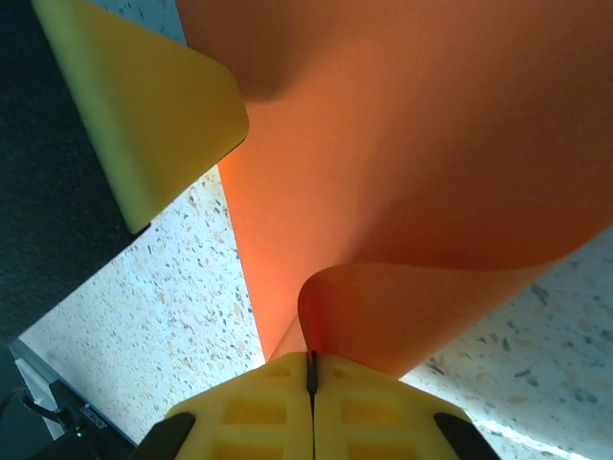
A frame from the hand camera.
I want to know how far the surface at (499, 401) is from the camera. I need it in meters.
That's 0.084 m.
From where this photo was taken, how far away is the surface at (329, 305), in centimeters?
It's 9.8 cm away.
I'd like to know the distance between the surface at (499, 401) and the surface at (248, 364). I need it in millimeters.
Roughly 92 mm.
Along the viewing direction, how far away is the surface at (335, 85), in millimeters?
Approximately 81 mm.
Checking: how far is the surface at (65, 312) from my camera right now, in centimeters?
Estimated at 28.8 cm.
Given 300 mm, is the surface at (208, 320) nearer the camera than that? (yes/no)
yes
